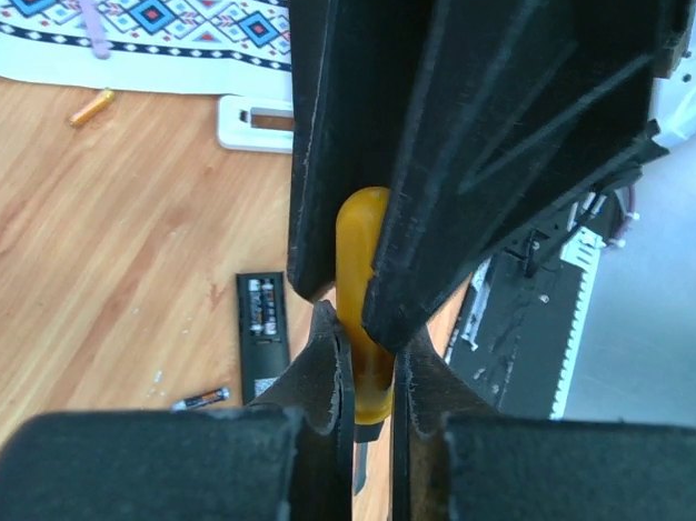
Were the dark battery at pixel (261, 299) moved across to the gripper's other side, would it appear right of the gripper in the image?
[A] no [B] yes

B

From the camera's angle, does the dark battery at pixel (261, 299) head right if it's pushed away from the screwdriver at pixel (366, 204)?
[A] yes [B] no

B

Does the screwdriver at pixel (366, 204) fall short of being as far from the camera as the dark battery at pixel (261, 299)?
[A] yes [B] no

A

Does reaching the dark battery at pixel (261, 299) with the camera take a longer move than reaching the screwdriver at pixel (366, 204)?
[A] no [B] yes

B

